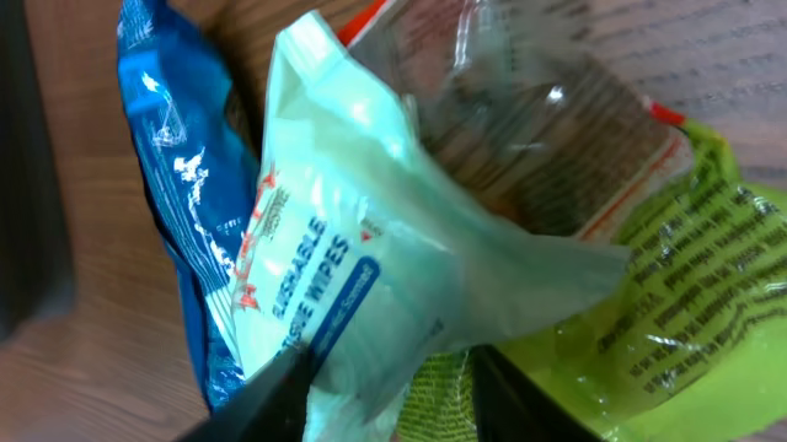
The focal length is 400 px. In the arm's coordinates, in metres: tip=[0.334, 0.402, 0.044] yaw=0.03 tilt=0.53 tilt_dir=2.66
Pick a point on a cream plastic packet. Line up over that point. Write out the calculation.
Cream plastic packet: pixel (389, 276)
Spot straight below the gripper: (389, 365)
Offset right in the picture: about 0.006 m
Offset up in the picture: about 0.027 m
Picture right, in the arm's axes = (cos(yaw), sin(yaw)) = (cos(0.03), sin(0.03)) = (1.000, 0.030)
Picture up, in the arm's axes = (-sin(yaw), cos(yaw)) = (-0.030, 1.000)
Move = offset right * picture right + offset up * picture up = 0.006 * (1.000, 0.030) + 0.027 * (-0.030, 1.000) = (0.005, 0.027) m
New position = tip + move = (0.334, 0.402) + (0.005, 0.027) = (0.339, 0.429) m
Distance to move = sqrt(0.005^2 + 0.027^2) = 0.027 m
Lined up already (within 0.02 m)? 0.027 >= 0.02, so no
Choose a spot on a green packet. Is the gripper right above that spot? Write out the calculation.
Green packet: pixel (662, 366)
Spot straight below the gripper: (389, 365)
Offset right in the picture: about 0.058 m
Offset up in the picture: about 0.000 m
Picture right, in the arm's axes = (cos(yaw), sin(yaw)) = (cos(0.03), sin(0.03)) = (1.000, 0.030)
Picture up, in the arm's axes = (-sin(yaw), cos(yaw)) = (-0.030, 1.000)
Move = offset right * picture right + offset up * picture up = 0.058 * (1.000, 0.030) + 0.000 * (-0.030, 1.000) = (0.058, 0.002) m
New position = tip + move = (0.334, 0.402) + (0.058, 0.002) = (0.392, 0.404) m
Distance to move = sqrt(0.058^2 + 0.002^2) = 0.058 m
Lined up (within 0.02 m)? 0.058 >= 0.02, so no
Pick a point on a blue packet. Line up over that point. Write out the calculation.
Blue packet: pixel (181, 103)
Spot straight below the gripper: (389, 365)
Offset right in the picture: about -0.096 m
Offset up in the picture: about 0.067 m
Picture right, in the arm's axes = (cos(yaw), sin(yaw)) = (cos(0.03), sin(0.03)) = (1.000, 0.030)
Picture up, in the arm's axes = (-sin(yaw), cos(yaw)) = (-0.030, 1.000)
Move = offset right * picture right + offset up * picture up = -0.096 * (1.000, 0.030) + 0.067 * (-0.030, 1.000) = (-0.098, 0.064) m
New position = tip + move = (0.334, 0.402) + (-0.098, 0.064) = (0.236, 0.466) m
Distance to move = sqrt((-0.098)^2 + 0.064^2) = 0.117 m
Lined up already (within 0.02 m)? 0.117 >= 0.02, so no
